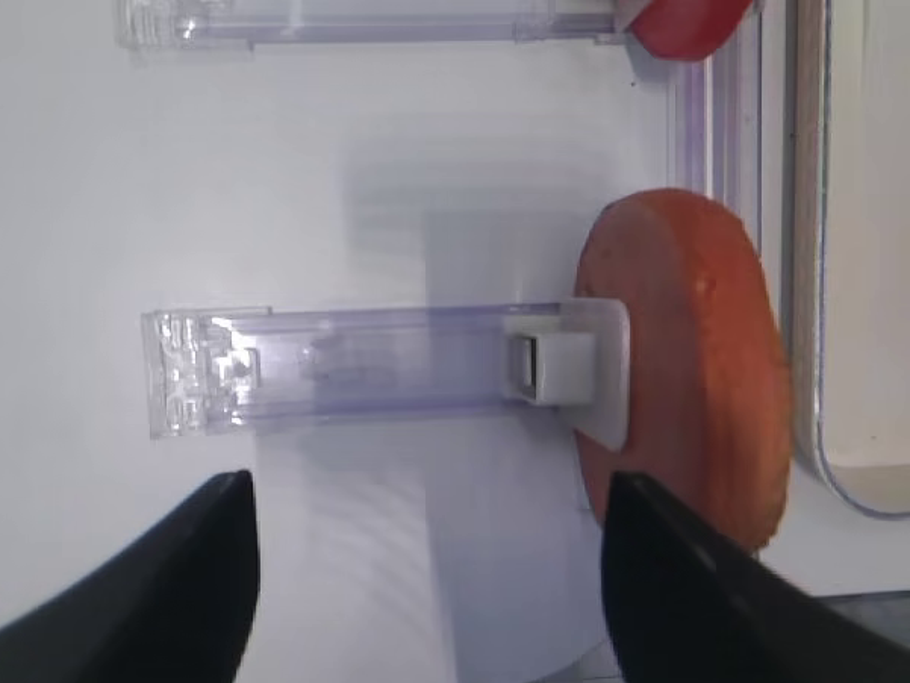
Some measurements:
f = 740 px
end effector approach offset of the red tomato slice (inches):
4.0
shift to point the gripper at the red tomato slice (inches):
right 2.5; up 2.8
